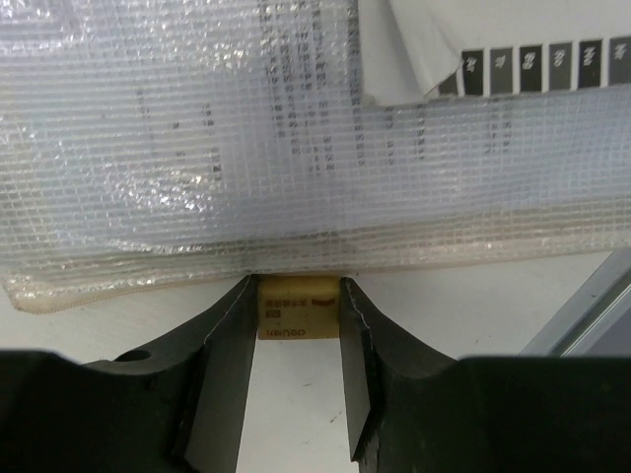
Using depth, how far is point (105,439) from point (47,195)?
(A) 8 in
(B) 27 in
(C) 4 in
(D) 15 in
C

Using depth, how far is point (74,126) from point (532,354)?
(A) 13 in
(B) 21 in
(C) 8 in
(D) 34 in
C

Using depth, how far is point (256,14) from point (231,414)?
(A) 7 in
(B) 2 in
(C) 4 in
C

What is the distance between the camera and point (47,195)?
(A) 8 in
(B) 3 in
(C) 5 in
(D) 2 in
C

